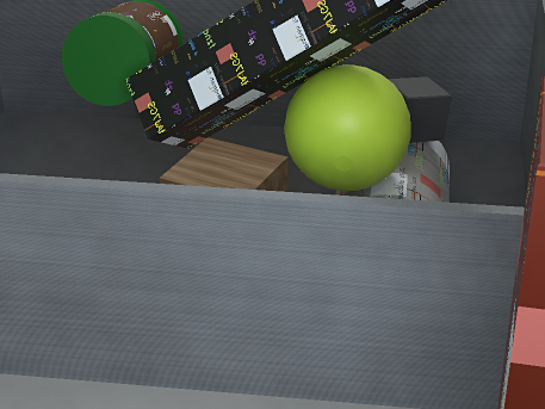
depth of the bottle seen at (117, 49)
Use a full sentence. -> The estimated depth of the bottle seen at (117, 49) from the camera is 25in.
depth of the cube seen at (425, 107)
Use a full sentence. -> The estimated depth of the cube seen at (425, 107) from the camera is 26in.
depth of pixel (174, 152)
Use a full sentence. -> The estimated depth of pixel (174, 152) from the camera is 32in.
depth of pixel (66, 99)
Use a full sentence. -> The estimated depth of pixel (66, 99) from the camera is 33in.
depth of pixel (427, 286)
Use a full sentence. -> The estimated depth of pixel (427, 286) from the camera is 21in.
depth of pixel (24, 355)
Use a full sentence. -> The estimated depth of pixel (24, 355) from the camera is 23in.
In terms of depth, which comes first from the camera: pixel (457, 72) or pixel (341, 17)? Use a full sentence. -> In the depth comparison of pixel (457, 72) and pixel (341, 17), the closer one is pixel (341, 17).
Looking at this photo, what's the depth of pixel (397, 212)? Use a full sentence. -> From the viewpoint of this photo, pixel (397, 212) is 20in away.
